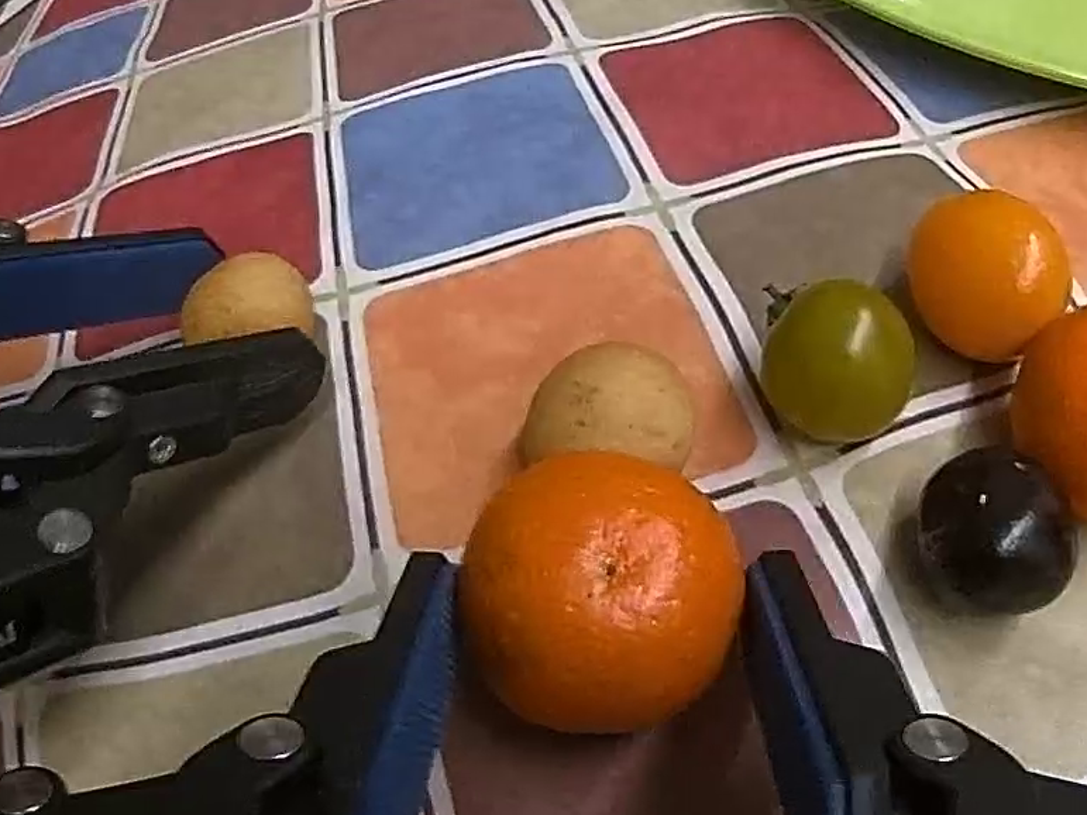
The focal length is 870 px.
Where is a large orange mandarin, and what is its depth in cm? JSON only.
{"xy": [599, 605], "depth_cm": 10.4}
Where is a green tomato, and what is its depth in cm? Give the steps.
Pixel: (842, 351)
Opposite edges: (829, 443), (847, 279)
Apparent size = √((847 - 829)² + (443 - 279)²) = 165 px
Real size ≈ 2.8 cm
Depth = focal length × real size / apparent size = 870 × 2.8 / 165 = 14.8 cm
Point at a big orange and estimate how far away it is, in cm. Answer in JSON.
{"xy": [991, 275], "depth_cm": 14.7}
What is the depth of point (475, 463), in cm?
15.6
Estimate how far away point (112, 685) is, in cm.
12.8
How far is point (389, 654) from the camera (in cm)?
9.4
